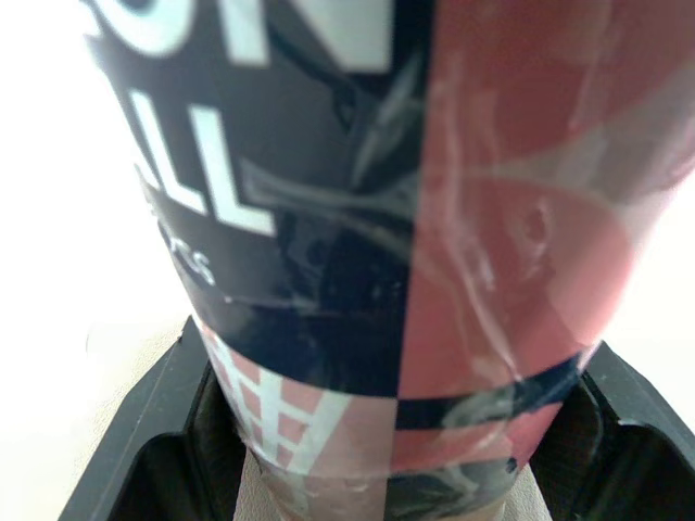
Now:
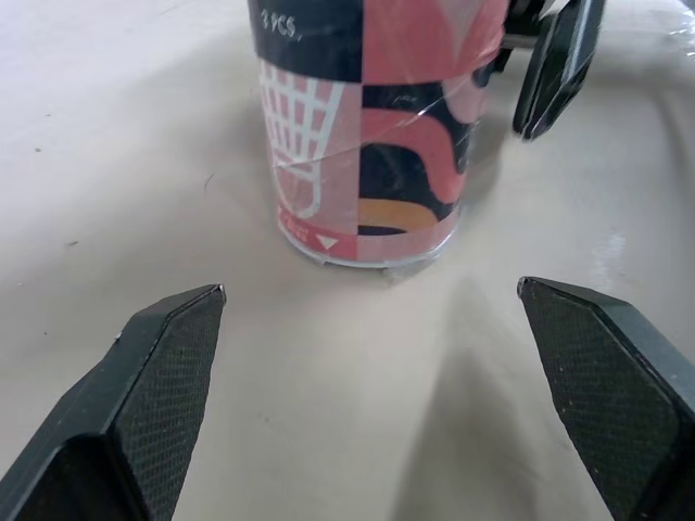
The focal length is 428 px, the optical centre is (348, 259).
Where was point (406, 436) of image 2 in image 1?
out of view
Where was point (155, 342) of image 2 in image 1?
on the gripper
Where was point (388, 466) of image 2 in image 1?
out of view
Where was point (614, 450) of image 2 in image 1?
on the gripper
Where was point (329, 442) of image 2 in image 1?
out of view
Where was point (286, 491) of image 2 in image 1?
out of view
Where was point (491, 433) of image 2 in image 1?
out of view
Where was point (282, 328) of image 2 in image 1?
out of view
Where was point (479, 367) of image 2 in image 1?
out of view
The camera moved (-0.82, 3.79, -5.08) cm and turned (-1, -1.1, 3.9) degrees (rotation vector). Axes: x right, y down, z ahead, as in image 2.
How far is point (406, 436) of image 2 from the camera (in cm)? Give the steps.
Same point in image 1: out of view, so can't triangulate
Depth: about 9.8 cm
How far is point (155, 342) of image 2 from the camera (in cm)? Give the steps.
Same point in image 1: it moves with the camera, so can't triangulate
Depth: about 6.8 cm
